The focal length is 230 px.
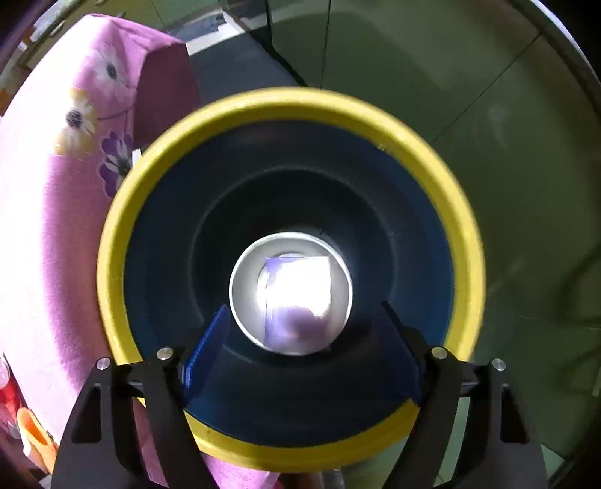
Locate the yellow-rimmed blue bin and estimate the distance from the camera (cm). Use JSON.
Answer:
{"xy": [285, 101], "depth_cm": 11.1}

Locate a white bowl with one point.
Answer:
(244, 289)

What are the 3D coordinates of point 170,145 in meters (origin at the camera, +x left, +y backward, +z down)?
(0.075, -0.111, -0.060)

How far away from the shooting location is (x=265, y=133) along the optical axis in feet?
0.43

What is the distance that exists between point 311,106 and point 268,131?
31 mm

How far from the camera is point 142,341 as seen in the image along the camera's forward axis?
0.12 m

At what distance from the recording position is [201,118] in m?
0.11

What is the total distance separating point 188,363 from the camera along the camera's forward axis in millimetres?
66

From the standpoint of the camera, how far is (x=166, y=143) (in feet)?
0.36

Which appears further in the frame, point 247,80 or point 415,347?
point 247,80

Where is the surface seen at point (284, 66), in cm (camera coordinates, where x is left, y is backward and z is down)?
(6.6, -81.2, -82.5)

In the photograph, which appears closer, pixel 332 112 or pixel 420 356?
pixel 420 356

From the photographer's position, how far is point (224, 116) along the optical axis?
0.372ft

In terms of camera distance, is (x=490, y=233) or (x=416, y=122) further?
(x=416, y=122)

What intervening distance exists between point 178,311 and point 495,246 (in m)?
0.49

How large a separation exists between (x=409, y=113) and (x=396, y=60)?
118mm

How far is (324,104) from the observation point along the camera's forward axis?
0.363 feet

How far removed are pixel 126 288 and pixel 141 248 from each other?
0.092ft

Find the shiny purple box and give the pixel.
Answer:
(296, 289)

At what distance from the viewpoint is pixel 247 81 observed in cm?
80.9
